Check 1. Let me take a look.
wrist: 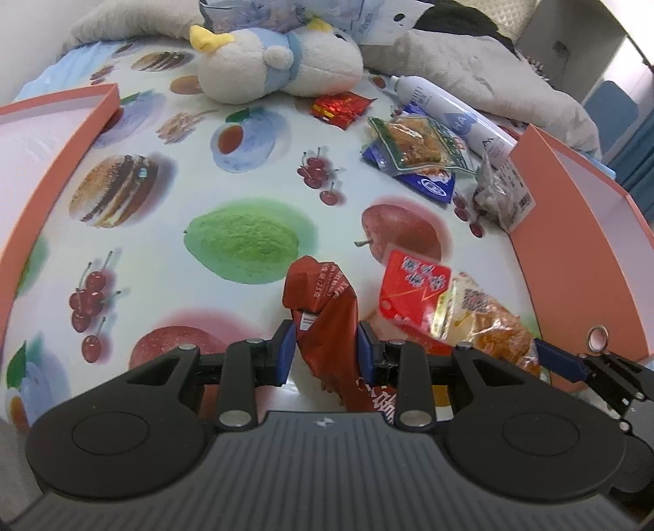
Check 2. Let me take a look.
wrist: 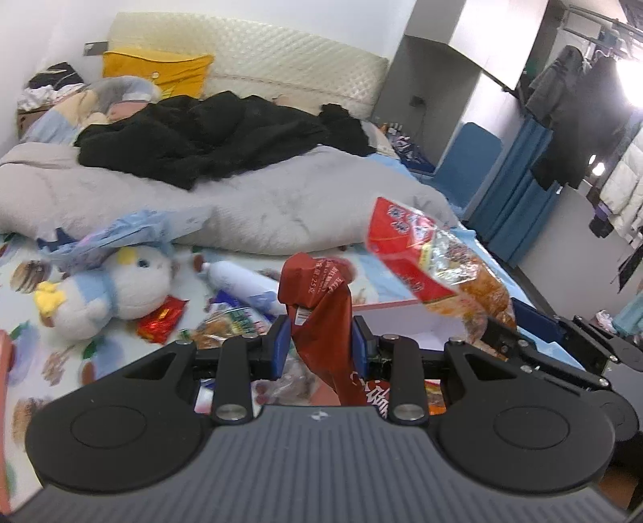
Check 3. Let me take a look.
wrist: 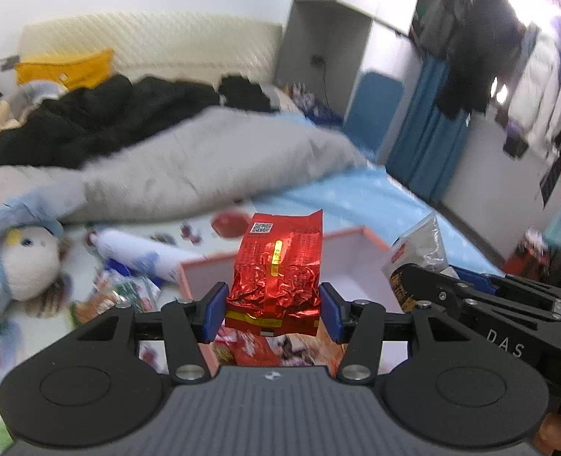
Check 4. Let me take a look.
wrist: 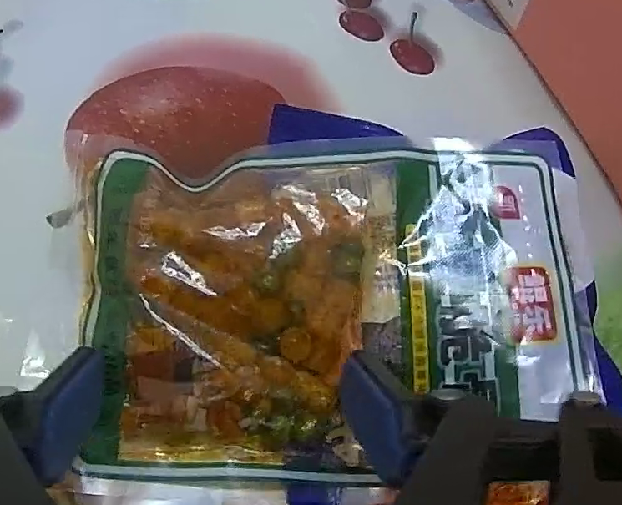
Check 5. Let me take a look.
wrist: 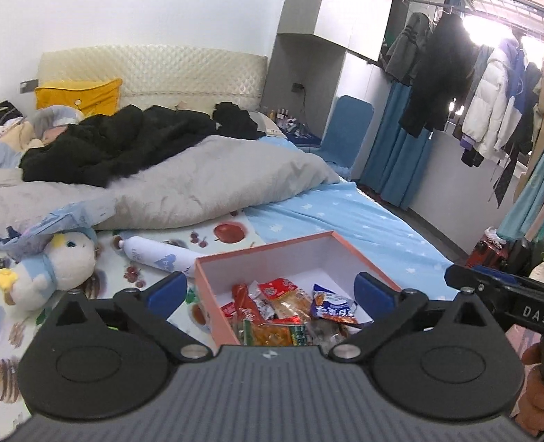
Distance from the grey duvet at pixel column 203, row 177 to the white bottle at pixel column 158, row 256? 330 millimetres
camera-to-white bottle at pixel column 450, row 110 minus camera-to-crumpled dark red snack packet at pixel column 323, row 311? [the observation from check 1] 251 millimetres
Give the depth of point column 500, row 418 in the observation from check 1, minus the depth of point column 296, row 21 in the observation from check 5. -1461 millimetres
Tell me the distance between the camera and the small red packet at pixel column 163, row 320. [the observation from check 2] 435 millimetres
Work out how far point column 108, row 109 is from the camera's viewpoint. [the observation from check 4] 210 millimetres
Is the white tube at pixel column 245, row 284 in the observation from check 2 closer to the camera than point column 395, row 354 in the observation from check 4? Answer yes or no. No
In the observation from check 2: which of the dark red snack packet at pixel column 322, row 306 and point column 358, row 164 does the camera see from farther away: Point column 358, row 164
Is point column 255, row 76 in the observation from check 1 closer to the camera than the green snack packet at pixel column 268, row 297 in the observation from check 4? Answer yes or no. No
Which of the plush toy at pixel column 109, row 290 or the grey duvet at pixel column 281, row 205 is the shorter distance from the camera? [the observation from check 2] The plush toy
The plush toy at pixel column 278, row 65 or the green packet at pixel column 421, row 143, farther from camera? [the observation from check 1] The green packet
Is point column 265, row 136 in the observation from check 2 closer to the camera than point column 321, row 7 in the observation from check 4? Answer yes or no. No
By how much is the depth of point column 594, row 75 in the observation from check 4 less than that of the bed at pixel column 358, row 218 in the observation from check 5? 691 millimetres
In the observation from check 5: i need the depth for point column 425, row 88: 1138 millimetres
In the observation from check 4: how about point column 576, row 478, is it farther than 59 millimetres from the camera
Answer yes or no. Yes
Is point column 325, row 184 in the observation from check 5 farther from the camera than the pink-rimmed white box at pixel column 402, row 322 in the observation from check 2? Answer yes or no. Yes
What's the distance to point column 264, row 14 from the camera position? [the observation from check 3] 1568 millimetres
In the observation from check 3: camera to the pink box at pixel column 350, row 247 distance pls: 511 millimetres
